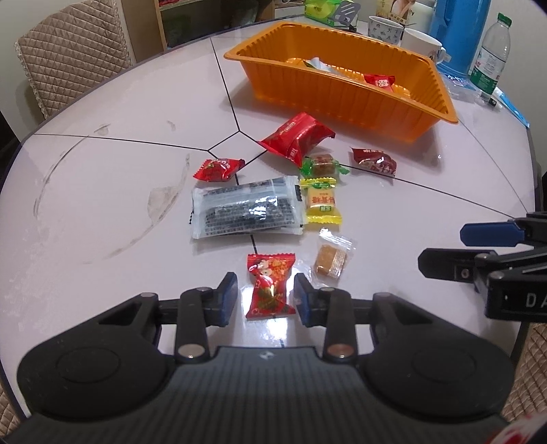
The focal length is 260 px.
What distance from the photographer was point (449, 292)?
0.173 m

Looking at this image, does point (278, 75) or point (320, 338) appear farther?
point (278, 75)

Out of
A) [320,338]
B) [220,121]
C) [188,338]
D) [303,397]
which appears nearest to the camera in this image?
[303,397]

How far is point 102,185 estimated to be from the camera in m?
0.235

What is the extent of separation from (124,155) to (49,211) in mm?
118

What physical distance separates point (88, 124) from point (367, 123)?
1.304ft

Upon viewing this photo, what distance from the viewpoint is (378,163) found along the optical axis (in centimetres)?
23.0

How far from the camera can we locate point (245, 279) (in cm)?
18.5

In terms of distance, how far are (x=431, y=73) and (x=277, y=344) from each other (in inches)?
15.68

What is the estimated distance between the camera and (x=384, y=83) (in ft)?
0.968

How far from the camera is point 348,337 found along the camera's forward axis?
66mm

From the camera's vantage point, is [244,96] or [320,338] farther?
[244,96]

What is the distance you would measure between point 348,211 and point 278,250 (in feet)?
0.239

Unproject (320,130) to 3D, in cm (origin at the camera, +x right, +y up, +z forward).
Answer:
(5.3, 8.3, 23.6)

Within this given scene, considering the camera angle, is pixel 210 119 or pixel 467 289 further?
pixel 210 119

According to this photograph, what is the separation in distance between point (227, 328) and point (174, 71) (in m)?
0.413

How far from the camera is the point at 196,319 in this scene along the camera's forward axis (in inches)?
3.03

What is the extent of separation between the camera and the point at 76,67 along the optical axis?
652 mm

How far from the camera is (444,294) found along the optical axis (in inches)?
6.78

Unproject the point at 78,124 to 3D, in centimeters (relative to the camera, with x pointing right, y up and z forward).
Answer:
(-30.1, 14.6, 30.6)

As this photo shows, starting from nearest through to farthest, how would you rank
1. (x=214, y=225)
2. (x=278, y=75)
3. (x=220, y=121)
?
(x=214, y=225)
(x=278, y=75)
(x=220, y=121)

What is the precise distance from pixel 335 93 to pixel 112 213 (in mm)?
265

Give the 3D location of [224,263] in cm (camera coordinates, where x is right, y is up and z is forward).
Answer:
(-3.2, -3.7, 19.2)
